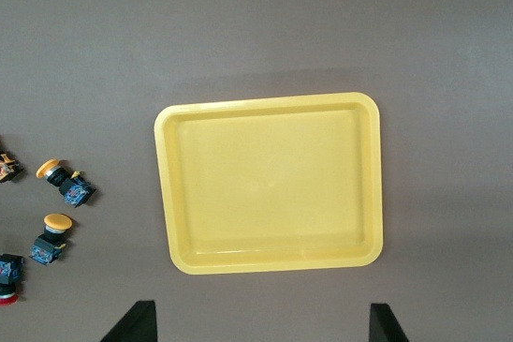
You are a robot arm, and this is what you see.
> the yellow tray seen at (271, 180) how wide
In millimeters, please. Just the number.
334
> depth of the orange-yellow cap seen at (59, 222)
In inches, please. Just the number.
22.6
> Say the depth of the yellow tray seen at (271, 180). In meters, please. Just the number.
0.574
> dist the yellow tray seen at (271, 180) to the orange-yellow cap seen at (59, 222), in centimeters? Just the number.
34.6
